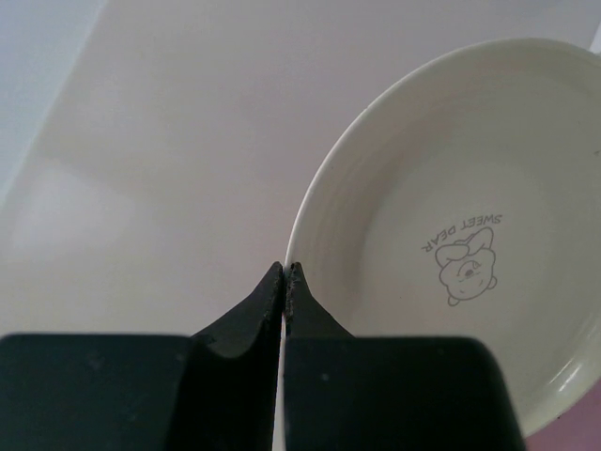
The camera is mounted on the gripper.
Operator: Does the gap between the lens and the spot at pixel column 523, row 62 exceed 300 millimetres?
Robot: No.
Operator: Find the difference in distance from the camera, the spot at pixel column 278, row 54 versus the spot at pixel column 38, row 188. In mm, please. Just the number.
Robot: 54
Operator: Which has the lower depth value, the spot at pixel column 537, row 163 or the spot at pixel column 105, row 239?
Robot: spot at pixel column 537, row 163
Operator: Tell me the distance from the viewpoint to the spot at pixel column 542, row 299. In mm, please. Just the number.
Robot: 182
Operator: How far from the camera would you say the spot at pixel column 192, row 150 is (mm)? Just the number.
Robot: 374
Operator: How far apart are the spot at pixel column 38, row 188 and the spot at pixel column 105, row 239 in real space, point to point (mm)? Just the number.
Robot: 75
